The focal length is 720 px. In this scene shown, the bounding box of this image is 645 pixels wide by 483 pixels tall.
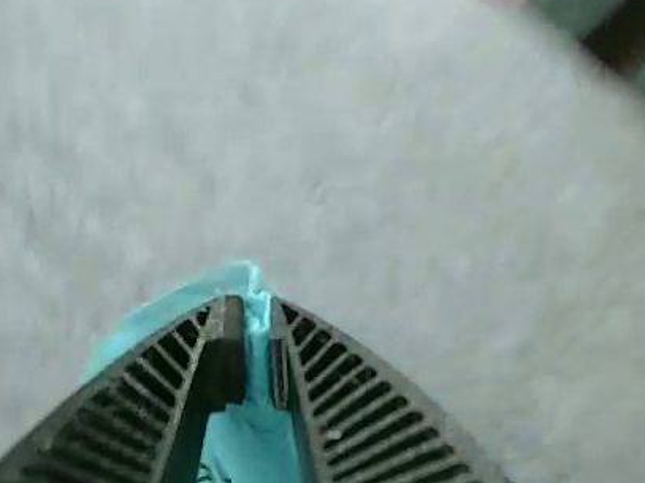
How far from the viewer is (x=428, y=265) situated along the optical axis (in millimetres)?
401

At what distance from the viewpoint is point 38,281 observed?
0.348 metres

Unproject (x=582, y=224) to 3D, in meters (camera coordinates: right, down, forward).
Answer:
(0.153, -0.011, 0.435)

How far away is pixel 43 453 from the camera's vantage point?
88mm

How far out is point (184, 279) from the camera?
0.365 m

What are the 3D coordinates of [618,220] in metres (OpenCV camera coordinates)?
(0.176, -0.013, 0.442)

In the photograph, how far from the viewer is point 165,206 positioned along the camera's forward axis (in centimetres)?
37.9

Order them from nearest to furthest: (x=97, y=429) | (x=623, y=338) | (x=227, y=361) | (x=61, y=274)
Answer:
1. (x=97, y=429)
2. (x=227, y=361)
3. (x=61, y=274)
4. (x=623, y=338)

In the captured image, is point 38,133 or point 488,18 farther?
point 488,18

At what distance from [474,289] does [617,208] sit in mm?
113

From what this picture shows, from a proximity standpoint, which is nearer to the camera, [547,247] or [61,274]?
[61,274]

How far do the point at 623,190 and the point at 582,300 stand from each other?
0.084 metres

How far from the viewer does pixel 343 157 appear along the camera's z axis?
0.417m

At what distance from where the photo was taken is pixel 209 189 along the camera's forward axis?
1.278 feet

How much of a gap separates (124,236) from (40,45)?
0.131 m

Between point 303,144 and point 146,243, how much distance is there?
4.25 inches

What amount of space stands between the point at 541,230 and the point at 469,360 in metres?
0.095

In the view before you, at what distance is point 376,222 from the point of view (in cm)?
40.4

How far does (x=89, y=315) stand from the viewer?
1.139 ft

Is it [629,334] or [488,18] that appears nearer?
[629,334]

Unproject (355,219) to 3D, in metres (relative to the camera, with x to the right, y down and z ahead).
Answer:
(0.018, -0.012, 0.402)

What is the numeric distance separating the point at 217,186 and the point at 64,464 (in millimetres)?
310

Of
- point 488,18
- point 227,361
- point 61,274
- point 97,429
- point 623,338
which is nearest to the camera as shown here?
point 97,429
